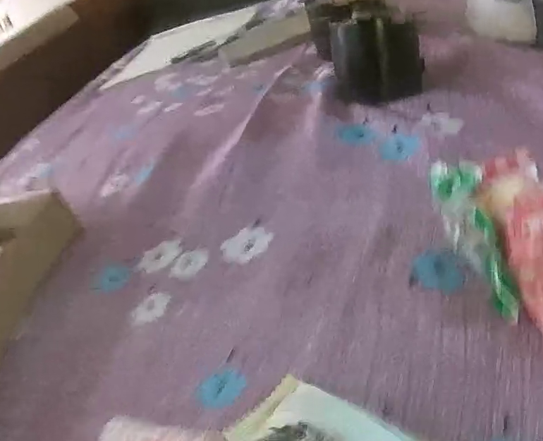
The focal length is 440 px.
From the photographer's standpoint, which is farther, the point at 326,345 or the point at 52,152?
the point at 52,152

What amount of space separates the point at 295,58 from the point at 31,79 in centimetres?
129.8

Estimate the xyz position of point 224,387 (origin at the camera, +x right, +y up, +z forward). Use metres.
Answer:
(-0.018, -0.059, 0.149)

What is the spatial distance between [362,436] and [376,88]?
0.218 m

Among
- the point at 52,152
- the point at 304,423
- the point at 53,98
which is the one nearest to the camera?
the point at 304,423

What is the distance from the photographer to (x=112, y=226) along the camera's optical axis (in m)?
0.261

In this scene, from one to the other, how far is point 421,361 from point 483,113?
16.5 cm

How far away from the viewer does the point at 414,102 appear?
0.257 metres

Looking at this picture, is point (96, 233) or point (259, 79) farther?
point (259, 79)

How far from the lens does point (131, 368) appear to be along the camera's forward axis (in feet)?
0.562

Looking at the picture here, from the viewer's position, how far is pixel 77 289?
22.8cm

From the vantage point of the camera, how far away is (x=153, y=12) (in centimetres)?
158.5

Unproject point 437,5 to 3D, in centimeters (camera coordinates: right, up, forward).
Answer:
(14.4, 22.1, 36.8)

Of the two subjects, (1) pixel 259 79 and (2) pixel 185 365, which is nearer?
(2) pixel 185 365

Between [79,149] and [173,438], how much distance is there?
341 millimetres

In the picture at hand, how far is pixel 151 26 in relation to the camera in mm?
1607

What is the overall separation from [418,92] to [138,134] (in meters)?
0.230

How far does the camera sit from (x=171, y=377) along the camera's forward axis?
16.0 centimetres

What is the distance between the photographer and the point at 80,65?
1459mm

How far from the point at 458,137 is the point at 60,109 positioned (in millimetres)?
562

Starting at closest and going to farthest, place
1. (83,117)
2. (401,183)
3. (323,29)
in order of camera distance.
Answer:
(401,183), (323,29), (83,117)

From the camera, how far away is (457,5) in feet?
1.179

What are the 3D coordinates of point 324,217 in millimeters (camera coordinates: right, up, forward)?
(24, 1, 200)
